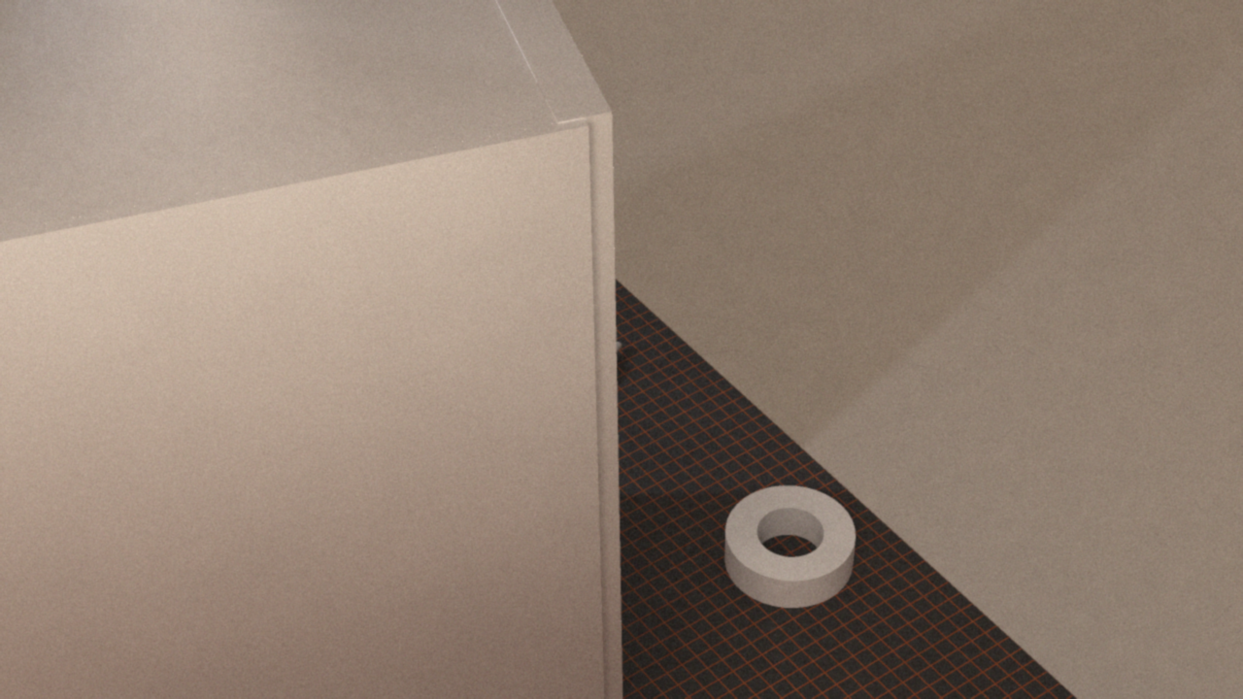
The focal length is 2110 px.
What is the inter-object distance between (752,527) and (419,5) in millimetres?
443

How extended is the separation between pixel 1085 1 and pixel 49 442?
8.830 feet

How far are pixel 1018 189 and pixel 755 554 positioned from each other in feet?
6.075

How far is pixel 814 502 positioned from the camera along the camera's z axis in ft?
3.343

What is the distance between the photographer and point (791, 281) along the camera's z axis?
263.1cm

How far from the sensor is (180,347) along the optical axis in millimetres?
585

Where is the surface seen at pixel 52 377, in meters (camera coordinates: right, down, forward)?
(-0.156, 0.008, 0.578)

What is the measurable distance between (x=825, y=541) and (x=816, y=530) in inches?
0.69

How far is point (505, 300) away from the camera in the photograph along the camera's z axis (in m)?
0.611

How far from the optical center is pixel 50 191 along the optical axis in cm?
56.0

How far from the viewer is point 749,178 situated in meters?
2.788

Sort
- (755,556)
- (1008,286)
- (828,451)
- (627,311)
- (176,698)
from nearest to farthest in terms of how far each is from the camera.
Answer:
(176,698) < (755,556) < (627,311) < (828,451) < (1008,286)

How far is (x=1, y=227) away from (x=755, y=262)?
2.137 metres

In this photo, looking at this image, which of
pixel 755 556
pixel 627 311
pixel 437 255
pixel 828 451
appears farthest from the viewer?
pixel 828 451

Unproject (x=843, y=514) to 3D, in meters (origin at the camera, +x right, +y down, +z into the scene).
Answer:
(0.107, 0.079, 1.013)

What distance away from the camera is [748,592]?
999 mm

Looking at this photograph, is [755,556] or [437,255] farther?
[755,556]

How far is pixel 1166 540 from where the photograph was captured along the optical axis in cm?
230.0

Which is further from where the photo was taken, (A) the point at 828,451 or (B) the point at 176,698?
(A) the point at 828,451

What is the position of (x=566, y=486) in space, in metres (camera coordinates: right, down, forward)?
(-0.017, 0.044, 0.670)

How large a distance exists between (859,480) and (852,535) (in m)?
1.381

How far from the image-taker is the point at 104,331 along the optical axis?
22.59 inches

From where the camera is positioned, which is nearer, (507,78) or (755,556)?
(507,78)
